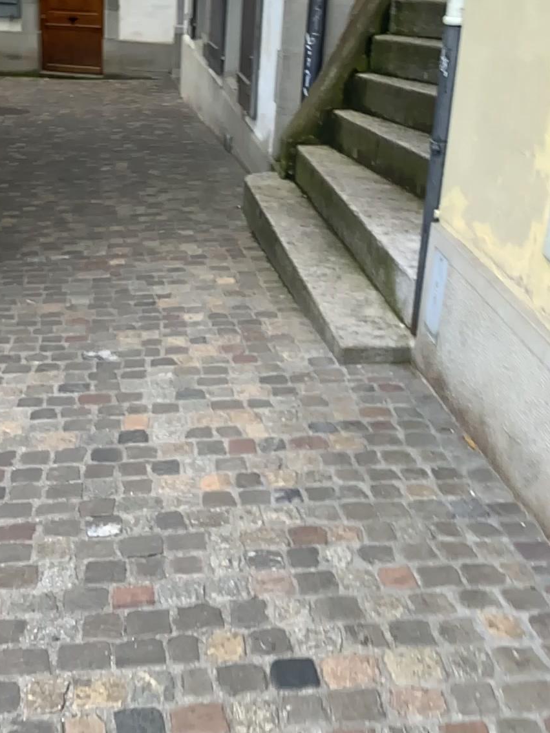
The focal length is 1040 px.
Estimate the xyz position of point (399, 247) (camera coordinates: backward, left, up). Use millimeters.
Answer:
(-4165, -498, 479)

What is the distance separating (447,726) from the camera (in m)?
1.93

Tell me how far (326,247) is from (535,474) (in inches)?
94.3

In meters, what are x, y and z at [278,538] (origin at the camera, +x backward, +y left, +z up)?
(-2.57, -0.01, -0.42)

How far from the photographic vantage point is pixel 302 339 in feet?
12.7

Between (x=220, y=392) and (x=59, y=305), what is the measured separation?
118 cm

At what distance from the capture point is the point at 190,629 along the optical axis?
2.21m

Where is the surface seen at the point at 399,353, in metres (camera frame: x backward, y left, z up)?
(-3.71, -0.44, 0.05)

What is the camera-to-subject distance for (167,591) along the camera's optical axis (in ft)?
7.70

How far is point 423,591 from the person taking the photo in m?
2.35

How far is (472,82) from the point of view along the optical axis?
10.3 ft

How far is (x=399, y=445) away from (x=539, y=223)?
787mm

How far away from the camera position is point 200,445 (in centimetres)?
305

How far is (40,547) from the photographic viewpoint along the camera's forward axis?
8.22 feet

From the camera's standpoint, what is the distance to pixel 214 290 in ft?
14.6
